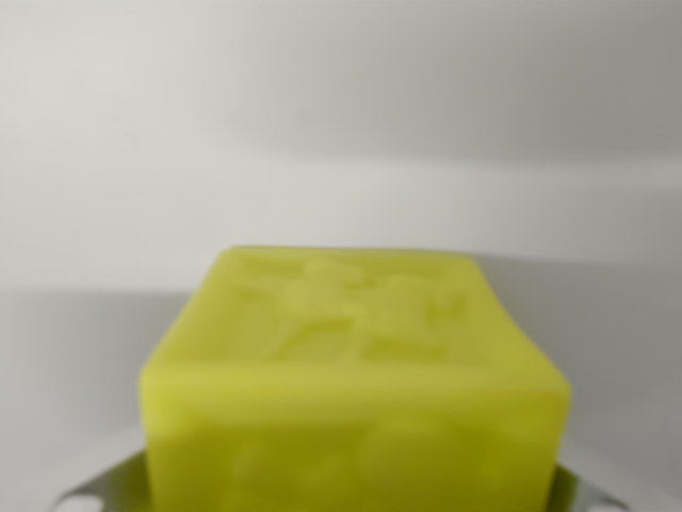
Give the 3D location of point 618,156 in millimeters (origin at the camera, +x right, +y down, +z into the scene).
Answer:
(52, -20, 106)

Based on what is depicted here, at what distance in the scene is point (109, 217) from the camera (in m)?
0.11

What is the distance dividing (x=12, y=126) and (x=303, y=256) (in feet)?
0.20

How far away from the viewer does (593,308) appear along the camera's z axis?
0.11m

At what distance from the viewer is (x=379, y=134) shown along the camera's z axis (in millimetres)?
105

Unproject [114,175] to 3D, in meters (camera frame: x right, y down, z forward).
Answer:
(-0.047, -0.016, 0.108)

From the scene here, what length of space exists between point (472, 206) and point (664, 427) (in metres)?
0.07

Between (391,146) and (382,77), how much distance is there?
0.043 ft

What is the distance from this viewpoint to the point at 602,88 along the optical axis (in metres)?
0.10

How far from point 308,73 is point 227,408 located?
0.07 meters

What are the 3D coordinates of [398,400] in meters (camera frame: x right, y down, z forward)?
(0.006, 0.018, 0.067)

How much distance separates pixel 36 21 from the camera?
0.329 ft

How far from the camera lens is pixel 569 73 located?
0.333 ft

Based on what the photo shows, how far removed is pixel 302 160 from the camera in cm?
10.7

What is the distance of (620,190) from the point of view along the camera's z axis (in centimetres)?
10.7

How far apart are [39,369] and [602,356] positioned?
12.3 cm

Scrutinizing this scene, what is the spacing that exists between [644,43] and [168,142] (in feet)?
0.30

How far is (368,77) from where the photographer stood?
0.10 metres
